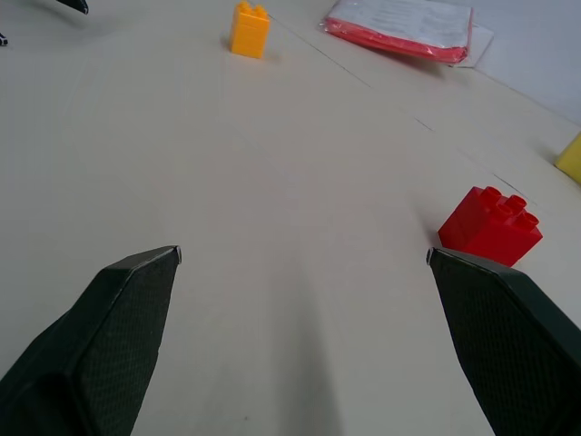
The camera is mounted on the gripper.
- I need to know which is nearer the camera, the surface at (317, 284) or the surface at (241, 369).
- the surface at (241, 369)
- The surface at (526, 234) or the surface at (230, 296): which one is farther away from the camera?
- the surface at (526, 234)
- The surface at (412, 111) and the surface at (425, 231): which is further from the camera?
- the surface at (412, 111)
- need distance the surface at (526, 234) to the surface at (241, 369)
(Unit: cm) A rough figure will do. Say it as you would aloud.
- sixteen centimetres
